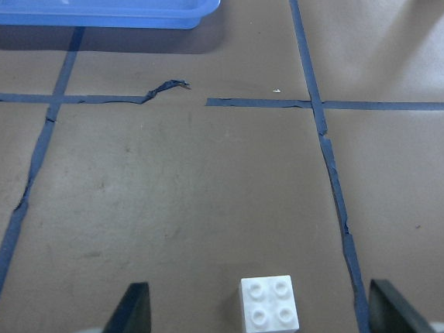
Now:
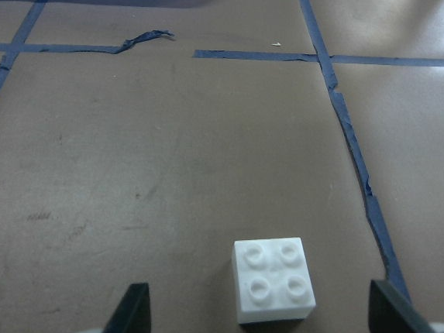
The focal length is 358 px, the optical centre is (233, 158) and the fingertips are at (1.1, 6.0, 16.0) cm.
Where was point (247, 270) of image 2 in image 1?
[250, 301]
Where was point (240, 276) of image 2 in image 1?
[245, 305]
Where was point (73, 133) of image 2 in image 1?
[112, 181]
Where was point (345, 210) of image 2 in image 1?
[327, 247]
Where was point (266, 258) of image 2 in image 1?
[264, 293]
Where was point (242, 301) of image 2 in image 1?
[247, 325]
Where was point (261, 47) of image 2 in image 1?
[263, 94]
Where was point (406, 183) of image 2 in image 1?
[377, 223]
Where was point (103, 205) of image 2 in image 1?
[140, 244]
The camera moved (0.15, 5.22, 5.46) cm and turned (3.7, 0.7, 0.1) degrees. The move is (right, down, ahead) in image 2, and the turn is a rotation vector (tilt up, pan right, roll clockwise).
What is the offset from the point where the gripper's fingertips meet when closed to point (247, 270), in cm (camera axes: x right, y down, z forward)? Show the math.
Match in image 1: (250, 301)
Lens distortion: small
Corrected for the turn = (250, 301) rotated by (-3.7, -0.7, -0.1) degrees = (246, 328)
Disparity in y = 328 - 270 = 58 px
Pixels from centre = 328 - 158 = 170 px
Depth = (focal length × move down - pixels from centre × move ahead) / disparity = (358 × 5.22 - 170 × 5.46) / 58 = (1868.76 - 928.2) / 58 = 940.56 / 58 = 16.2 cm
Right of the camera = (x - centre x) × depth / focal length = (247 - 233) × 16.2 / 358 = 0.6 cm
Down from the camera = (y - centre y) × depth / focal length = (270 - 158) × 16.2 / 358 = 5.1 cm
Offset = (right, down, depth) - fingertips = (0.6, 5.1, 16.2) - (1.1, 6.0, 16.0) = (-0.5, -0.9, 0.2) cm
Between the fingers? yes
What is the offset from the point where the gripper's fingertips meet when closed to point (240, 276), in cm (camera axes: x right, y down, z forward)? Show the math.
Match in image 1: (245, 305)
Lens distortion: small
Corrected for the turn = (245, 305) rotated by (-3.7, -0.7, -0.1) degrees = (241, 333)
Disparity in y = 333 - 276 = 57 px
Pixels from centre = 333 - 158 = 175 px
Depth = (focal length × move down - pixels from centre × move ahead) / disparity = (358 × 5.22 - 175 × 5.46) / 57 = (1868.76 - 955.5) / 57 = 913.26 / 57 = 16.0 cm
Right of the camera = (x - centre x) × depth / focal length = (240 - 233) × 16.0 / 358 = 0.3 cm
Down from the camera = (y - centre y) × depth / focal length = (276 - 158) × 16.0 / 358 = 5.3 cm
Offset = (right, down, depth) - fingertips = (0.3, 5.3, 16.0) - (1.1, 6.0, 16.0) = (-0.8, -0.7, 0.0) cm
Between the fingers? yes
